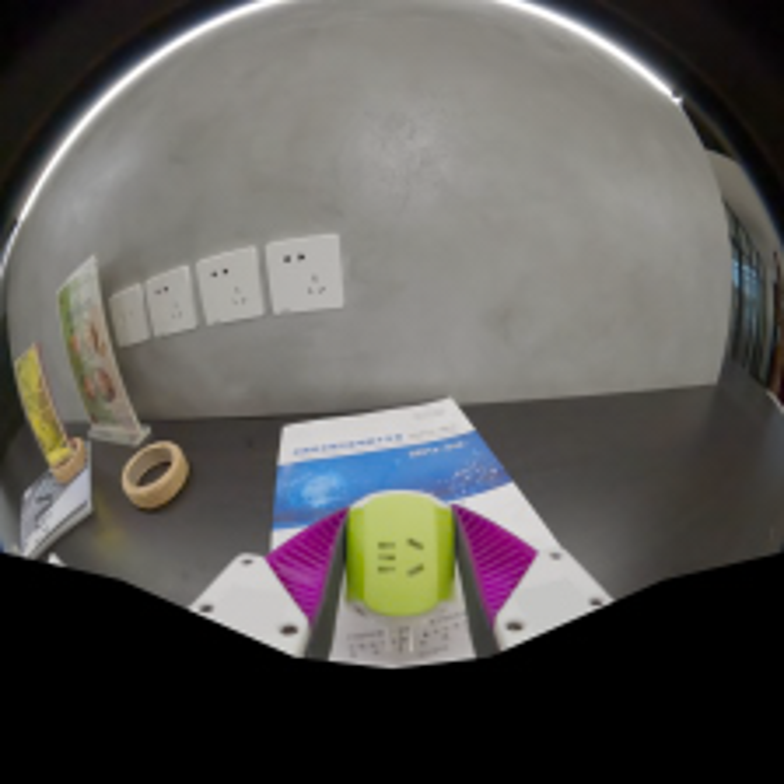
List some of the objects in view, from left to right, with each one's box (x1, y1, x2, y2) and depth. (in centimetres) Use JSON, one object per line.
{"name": "beige tape roll", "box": [122, 441, 189, 511], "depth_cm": 31.1}
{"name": "white wall socket", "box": [147, 266, 196, 336], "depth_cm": 32.0}
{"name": "white wall socket", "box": [196, 248, 262, 326], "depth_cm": 31.9}
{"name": "white wall socket", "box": [266, 234, 343, 315], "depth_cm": 32.3}
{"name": "white booklet", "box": [273, 399, 560, 665], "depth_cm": 28.8}

